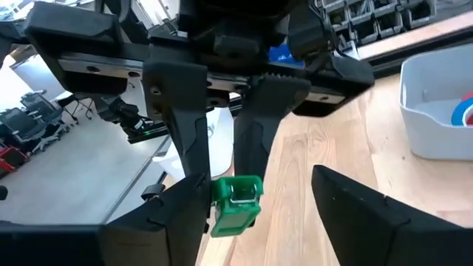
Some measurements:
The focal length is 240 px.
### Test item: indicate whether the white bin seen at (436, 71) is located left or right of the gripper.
Right.

